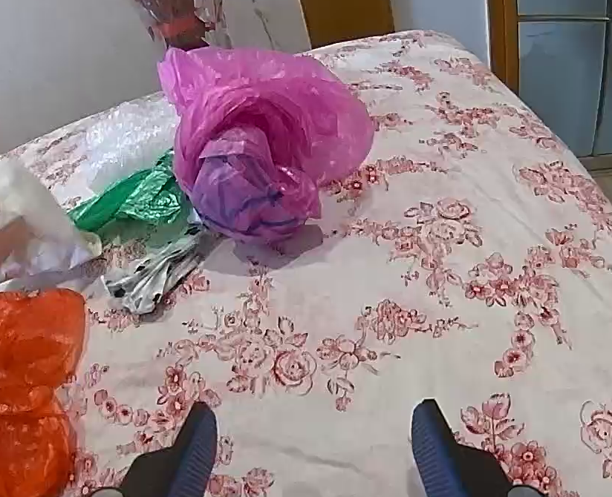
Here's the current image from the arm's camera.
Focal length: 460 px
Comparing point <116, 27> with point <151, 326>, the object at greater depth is point <116, 27>.
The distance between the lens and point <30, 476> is 14 cm.
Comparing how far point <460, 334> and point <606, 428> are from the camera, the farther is point <460, 334>.
